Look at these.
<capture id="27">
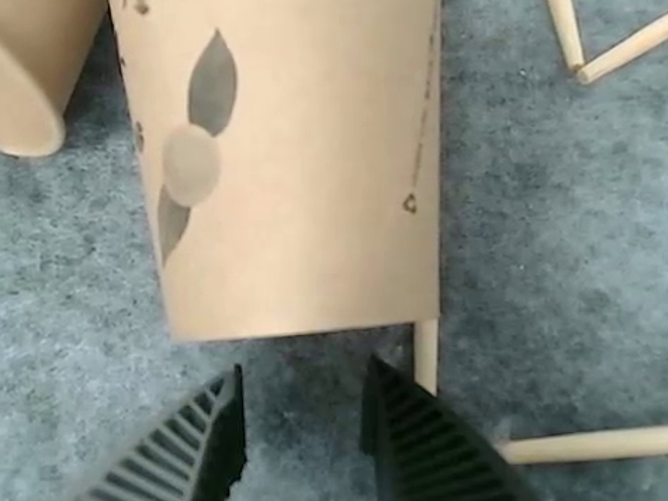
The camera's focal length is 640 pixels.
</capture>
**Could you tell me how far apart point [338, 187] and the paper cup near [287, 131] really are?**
11 millimetres

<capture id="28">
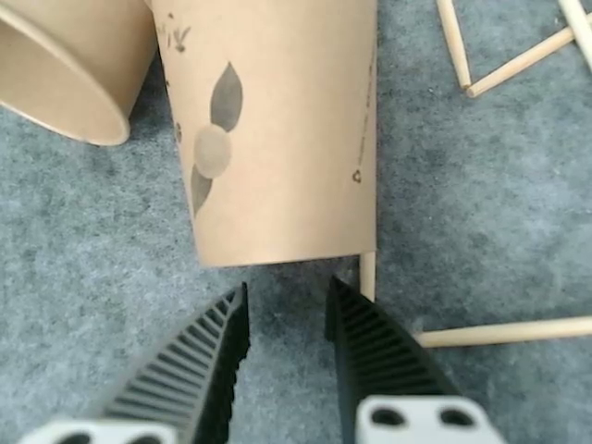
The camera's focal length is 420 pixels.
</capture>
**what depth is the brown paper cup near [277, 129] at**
86 millimetres

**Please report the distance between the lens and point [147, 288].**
137 millimetres

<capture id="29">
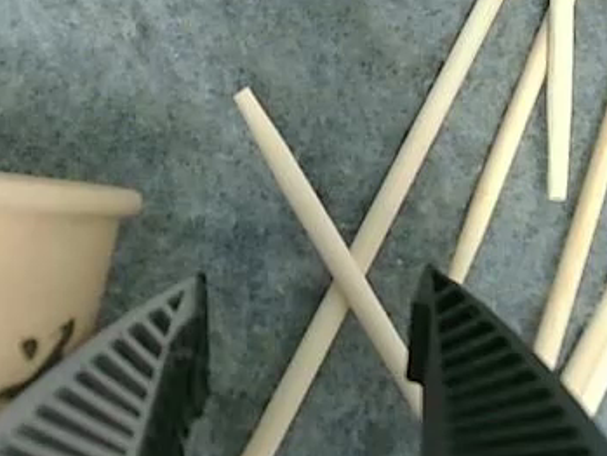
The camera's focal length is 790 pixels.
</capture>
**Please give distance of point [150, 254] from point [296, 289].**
30 millimetres

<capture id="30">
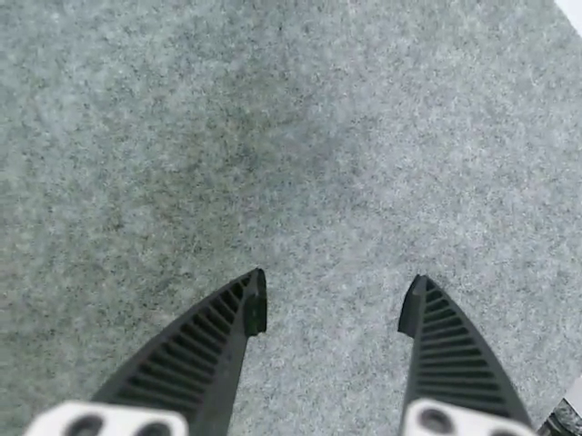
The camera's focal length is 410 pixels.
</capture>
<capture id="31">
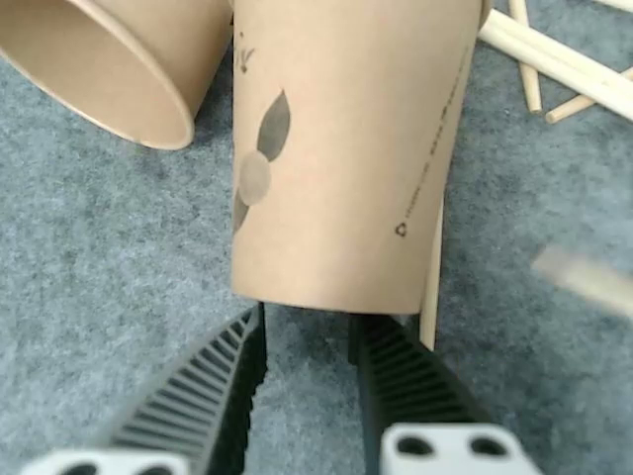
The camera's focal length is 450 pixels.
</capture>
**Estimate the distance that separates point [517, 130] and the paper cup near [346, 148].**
72 millimetres

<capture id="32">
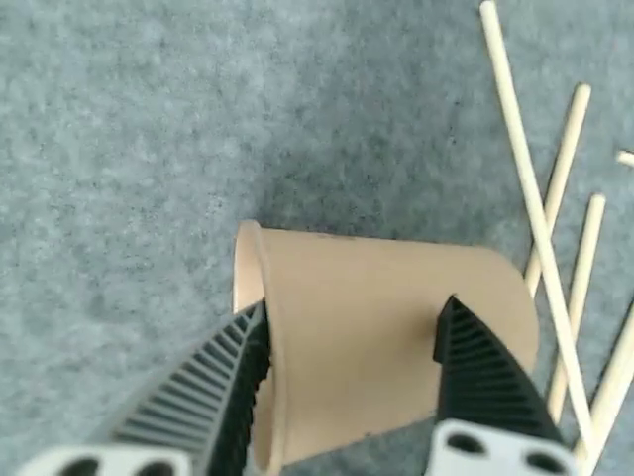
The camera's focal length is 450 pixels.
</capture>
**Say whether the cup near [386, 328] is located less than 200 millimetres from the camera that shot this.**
Yes

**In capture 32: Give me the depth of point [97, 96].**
143 millimetres

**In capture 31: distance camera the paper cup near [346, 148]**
87 millimetres

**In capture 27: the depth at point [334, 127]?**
91 millimetres

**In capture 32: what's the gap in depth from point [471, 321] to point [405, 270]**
32 millimetres

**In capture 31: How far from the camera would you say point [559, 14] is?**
135 millimetres

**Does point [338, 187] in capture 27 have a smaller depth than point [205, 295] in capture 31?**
Yes

